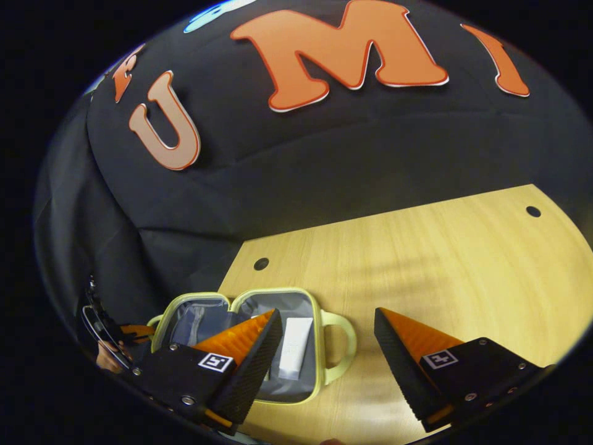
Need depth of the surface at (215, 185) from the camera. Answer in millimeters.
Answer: 522 millimeters
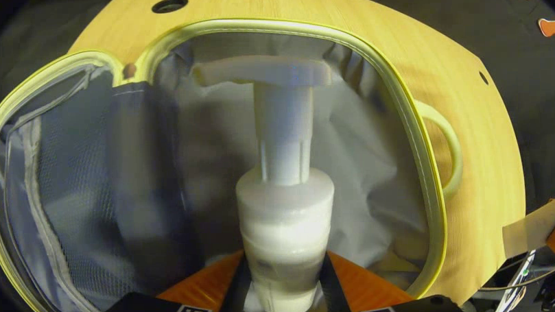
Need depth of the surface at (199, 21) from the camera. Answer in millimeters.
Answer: 138 millimeters
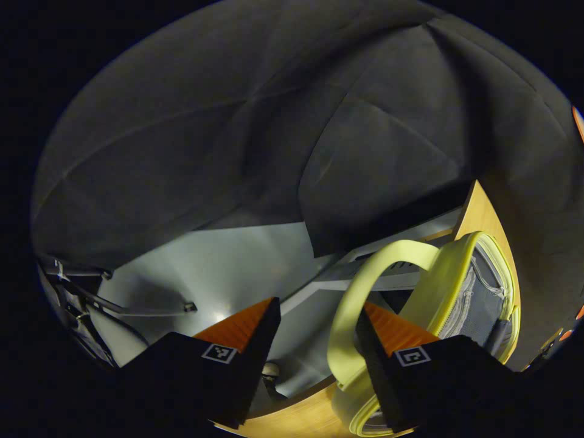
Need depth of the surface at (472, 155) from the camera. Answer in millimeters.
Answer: 303 millimeters
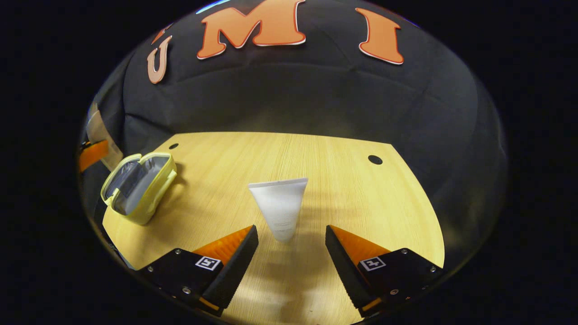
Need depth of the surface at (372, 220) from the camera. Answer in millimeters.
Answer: 257 millimeters
